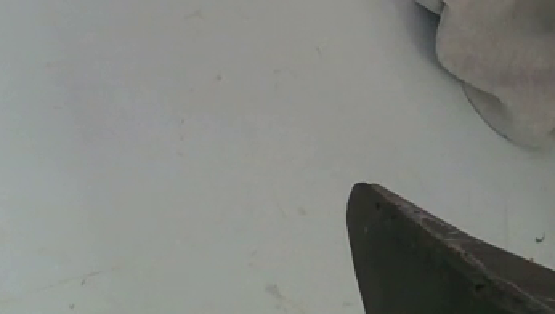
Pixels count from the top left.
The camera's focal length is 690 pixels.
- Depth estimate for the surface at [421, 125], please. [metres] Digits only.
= 0.637
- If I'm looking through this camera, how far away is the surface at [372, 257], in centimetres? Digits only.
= 13.7
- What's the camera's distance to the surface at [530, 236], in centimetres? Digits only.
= 61.3
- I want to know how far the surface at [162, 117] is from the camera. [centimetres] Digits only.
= 55.7
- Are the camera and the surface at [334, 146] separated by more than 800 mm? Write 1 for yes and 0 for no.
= 0
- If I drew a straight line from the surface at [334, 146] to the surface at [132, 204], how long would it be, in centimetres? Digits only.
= 18.2
